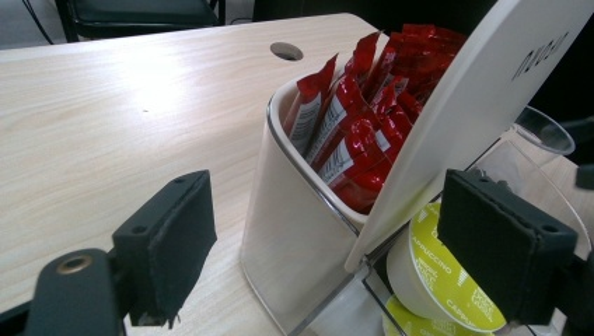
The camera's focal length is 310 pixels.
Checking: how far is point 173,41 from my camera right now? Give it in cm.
About 37.9 cm.
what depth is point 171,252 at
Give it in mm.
About 70 mm.
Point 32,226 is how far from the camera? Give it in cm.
About 20.0 cm.
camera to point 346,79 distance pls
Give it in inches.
About 4.7 in.
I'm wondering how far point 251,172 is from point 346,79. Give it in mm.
About 175 mm.
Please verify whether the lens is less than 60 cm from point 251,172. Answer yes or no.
Yes.
